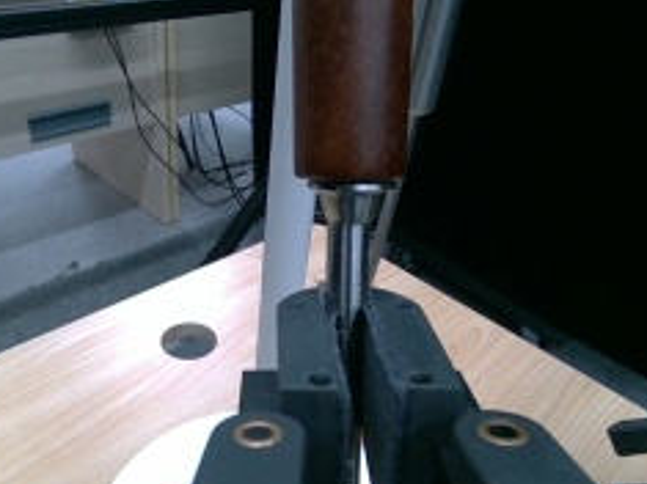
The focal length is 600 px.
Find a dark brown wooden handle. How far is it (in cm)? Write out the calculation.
Pixel: (351, 9)
Edge pixels: (295, 78), (408, 78)
Span in pixels = 408 - 295 = 113 px
Physical span: about 1.8 cm
Distance from the camera = focal length * physical span / span in pixels = 600 * 1.8 / 113 = 9.6 cm
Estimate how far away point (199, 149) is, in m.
1.810
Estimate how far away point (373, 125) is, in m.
0.094
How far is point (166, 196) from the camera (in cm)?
172.3
